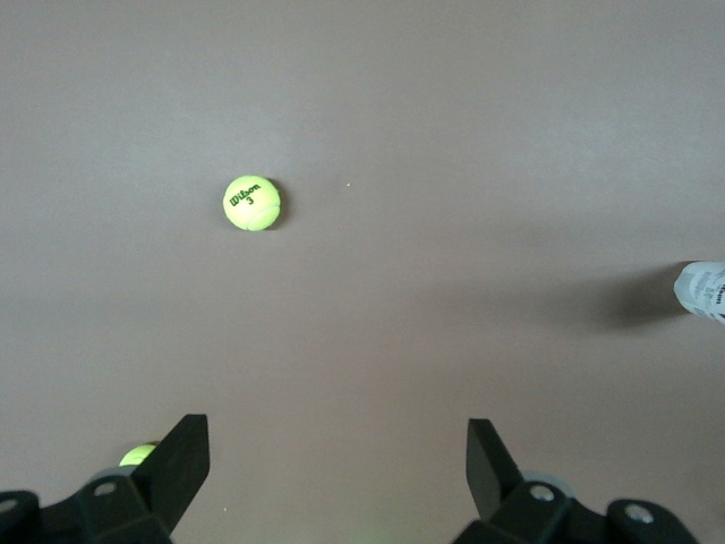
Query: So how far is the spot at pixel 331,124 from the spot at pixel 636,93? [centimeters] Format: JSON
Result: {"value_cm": 38.8}
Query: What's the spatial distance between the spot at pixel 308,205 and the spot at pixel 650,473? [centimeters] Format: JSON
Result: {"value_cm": 63.8}
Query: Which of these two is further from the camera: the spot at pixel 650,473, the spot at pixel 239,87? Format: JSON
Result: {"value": "spot at pixel 650,473"}
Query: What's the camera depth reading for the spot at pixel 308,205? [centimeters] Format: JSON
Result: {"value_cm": 58.4}
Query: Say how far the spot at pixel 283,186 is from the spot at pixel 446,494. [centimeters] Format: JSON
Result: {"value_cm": 51.4}
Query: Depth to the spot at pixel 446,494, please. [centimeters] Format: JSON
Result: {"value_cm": 66.5}
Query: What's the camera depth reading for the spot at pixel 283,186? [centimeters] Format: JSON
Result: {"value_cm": 58.0}
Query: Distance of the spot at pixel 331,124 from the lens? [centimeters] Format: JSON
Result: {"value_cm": 56.3}
